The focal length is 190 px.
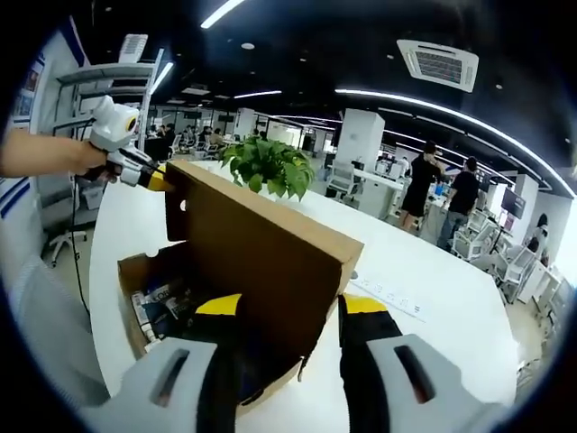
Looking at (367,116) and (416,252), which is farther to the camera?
(367,116)

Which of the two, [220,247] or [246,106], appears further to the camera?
[246,106]

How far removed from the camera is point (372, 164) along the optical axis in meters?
5.26

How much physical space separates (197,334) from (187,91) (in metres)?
7.05

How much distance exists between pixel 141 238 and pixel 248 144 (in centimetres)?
46.5

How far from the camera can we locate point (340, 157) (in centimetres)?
543.4

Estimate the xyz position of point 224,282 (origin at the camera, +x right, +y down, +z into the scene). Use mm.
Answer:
(-94, 102, 255)

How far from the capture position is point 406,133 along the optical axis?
196.35 inches

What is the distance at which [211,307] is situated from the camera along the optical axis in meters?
0.09

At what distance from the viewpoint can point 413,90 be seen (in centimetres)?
257.5

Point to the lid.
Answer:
[261, 244]

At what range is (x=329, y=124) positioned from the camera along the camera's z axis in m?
5.44

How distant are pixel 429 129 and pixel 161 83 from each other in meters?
8.36

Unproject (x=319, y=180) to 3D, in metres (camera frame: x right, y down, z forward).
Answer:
(0.764, -0.810, 4.665)

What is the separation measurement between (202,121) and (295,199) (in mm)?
6332

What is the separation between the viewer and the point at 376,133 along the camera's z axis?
4.97 m

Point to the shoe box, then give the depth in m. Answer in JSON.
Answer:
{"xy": [144, 280], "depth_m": 0.266}

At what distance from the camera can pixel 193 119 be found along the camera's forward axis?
5.41 metres

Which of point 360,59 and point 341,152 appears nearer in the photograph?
point 360,59
